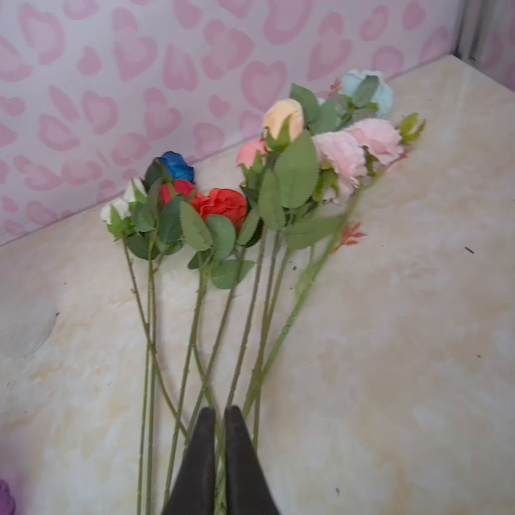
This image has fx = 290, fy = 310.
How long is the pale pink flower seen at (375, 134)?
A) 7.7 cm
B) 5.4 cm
B)
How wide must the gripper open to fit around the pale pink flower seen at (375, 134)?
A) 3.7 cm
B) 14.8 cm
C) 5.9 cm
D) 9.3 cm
A)
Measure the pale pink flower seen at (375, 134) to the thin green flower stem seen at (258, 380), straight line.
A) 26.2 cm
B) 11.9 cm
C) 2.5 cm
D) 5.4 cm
A)
